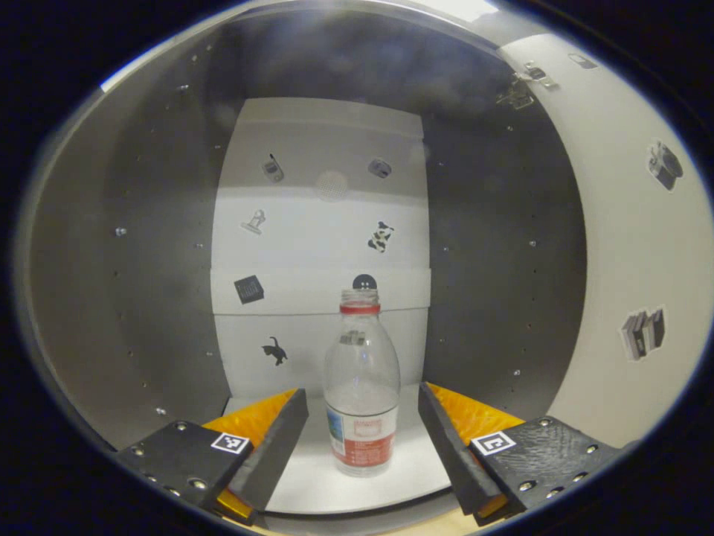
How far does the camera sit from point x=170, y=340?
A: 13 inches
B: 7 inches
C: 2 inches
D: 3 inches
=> B
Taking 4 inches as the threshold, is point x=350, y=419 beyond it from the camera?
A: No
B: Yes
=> B
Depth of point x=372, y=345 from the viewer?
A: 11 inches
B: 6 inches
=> B
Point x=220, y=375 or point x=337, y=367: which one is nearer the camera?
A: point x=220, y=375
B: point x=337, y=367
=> B
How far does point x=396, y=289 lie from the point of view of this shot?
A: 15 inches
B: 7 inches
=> A
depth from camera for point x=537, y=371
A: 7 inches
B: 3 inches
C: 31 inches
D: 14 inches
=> A
